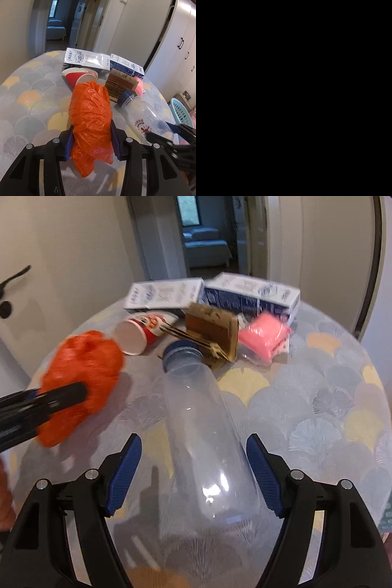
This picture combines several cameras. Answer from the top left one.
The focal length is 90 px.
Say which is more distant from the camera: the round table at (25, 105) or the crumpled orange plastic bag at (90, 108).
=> the round table
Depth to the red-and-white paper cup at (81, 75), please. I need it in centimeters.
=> ~18.2 centimeters
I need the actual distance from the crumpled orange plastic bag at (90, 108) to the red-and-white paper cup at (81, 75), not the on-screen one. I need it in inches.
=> ~3.6 inches
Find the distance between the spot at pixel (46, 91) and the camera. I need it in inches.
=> ~7.1 inches
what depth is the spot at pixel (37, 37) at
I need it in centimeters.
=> ~139.4 centimeters
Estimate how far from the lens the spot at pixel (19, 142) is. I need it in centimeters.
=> ~9.5 centimeters
